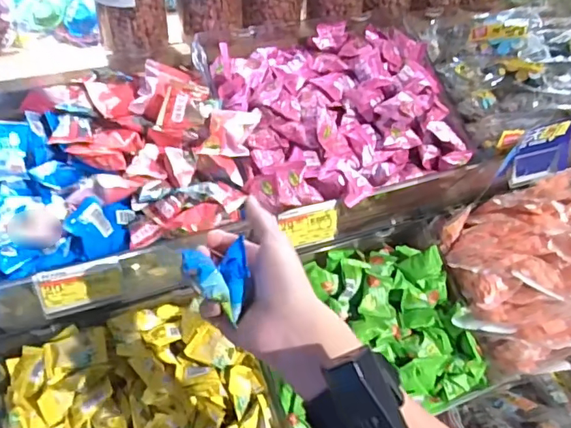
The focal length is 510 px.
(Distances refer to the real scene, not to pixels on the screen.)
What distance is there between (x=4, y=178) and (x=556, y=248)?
739 millimetres

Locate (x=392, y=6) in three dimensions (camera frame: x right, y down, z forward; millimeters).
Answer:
(153, -297, 735)

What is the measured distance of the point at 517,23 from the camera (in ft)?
2.258

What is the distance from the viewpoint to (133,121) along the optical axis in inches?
22.97

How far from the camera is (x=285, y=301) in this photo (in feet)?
1.207

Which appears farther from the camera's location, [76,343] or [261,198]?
[76,343]

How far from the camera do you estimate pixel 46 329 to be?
0.615 meters

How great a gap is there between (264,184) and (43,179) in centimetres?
24.4

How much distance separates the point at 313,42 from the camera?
660mm

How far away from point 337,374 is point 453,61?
534 mm

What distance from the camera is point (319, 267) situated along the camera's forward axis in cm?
74.0

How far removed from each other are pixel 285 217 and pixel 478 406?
0.526m

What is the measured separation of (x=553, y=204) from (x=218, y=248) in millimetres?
579

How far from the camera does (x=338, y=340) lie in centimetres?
35.7

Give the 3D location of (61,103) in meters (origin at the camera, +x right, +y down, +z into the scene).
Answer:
(-0.252, -0.124, 0.577)

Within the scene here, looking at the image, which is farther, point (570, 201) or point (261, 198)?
point (570, 201)

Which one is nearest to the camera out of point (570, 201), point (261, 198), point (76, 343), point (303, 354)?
point (303, 354)

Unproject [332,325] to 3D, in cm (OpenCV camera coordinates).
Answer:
(3.3, 7.9, 36.2)

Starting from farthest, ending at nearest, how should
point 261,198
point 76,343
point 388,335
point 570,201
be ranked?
point 570,201, point 388,335, point 76,343, point 261,198

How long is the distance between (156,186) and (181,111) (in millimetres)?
86

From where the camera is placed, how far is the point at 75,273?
0.488 m

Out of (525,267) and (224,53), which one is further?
(525,267)

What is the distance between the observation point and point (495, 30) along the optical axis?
68.5cm
